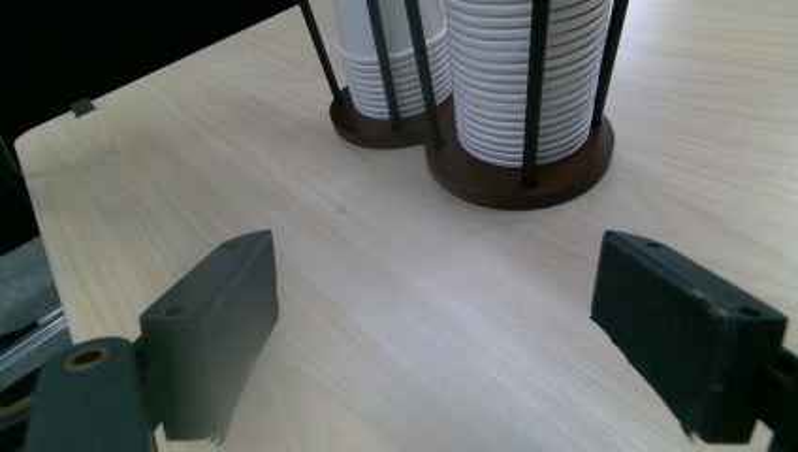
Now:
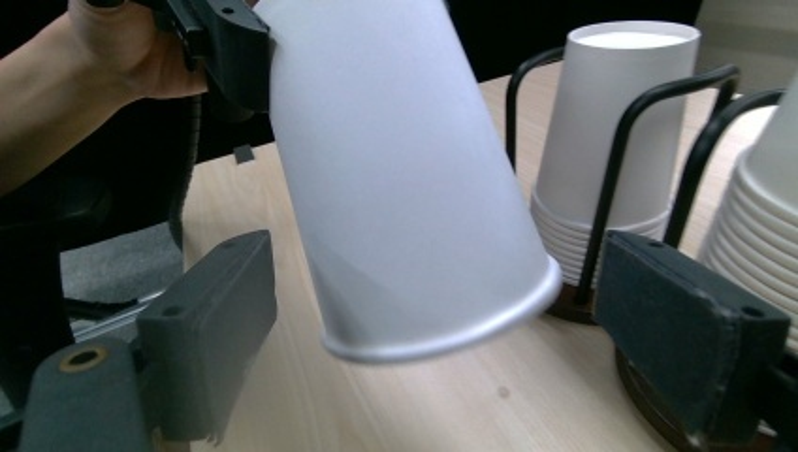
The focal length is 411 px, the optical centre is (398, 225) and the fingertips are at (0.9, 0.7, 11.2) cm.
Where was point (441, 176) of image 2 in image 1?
out of view
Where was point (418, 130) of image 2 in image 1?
out of view
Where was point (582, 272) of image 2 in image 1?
[387, 104]
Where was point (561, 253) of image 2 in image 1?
[364, 90]
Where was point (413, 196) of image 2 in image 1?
out of view
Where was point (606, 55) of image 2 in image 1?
out of view
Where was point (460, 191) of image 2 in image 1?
out of view
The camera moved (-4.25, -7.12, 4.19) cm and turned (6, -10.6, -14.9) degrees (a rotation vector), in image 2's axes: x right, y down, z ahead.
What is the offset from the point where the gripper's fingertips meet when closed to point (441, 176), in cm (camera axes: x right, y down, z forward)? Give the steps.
In image 1: out of view, so can't triangulate
Depth: about 10.6 cm
Right of the camera = (x - centre x) * depth / focal length = (441 - 398) * 10.6 / 411 = 1.1 cm
Down from the camera = (y - centre y) * depth / focal length = (176 - 225) * 10.6 / 411 = -1.3 cm
From the fingertips = (right, down, depth) - fingertips = (1.1, -1.3, 10.6) - (0.9, 0.7, 11.2) = (0.2, -2.0, -0.6) cm
Between the fingers? no
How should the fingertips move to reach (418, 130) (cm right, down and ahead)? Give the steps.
In image 1: out of view, so can't triangulate
Depth: about 10.5 cm
Right of the camera = (x - centre x) * depth / focal length = (418 - 398) * 10.5 / 411 = 0.5 cm
Down from the camera = (y - centre y) * depth / focal length = (130 - 225) * 10.5 / 411 = -2.4 cm
From the fingertips = (right, down, depth) - fingertips = (0.5, -2.4, 10.5) - (0.9, 0.7, 11.2) = (-0.4, -3.1, -0.7) cm
Between the fingers? no
